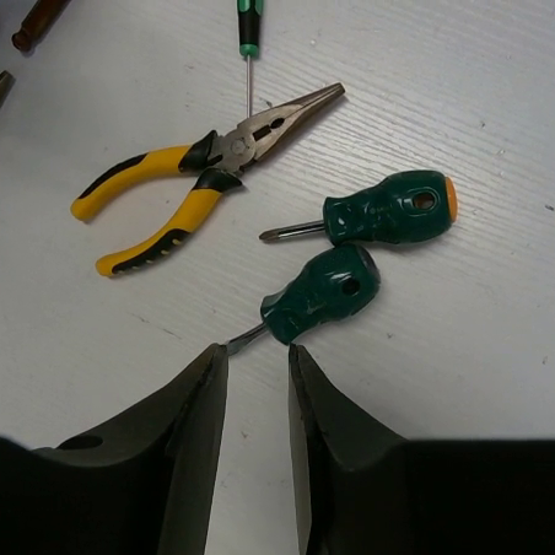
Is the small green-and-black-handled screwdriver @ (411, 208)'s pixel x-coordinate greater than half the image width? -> Yes.
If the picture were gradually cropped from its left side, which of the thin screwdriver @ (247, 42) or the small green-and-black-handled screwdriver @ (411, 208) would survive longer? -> The small green-and-black-handled screwdriver.
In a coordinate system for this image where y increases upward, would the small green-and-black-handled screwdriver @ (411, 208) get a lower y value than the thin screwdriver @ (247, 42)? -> Yes.
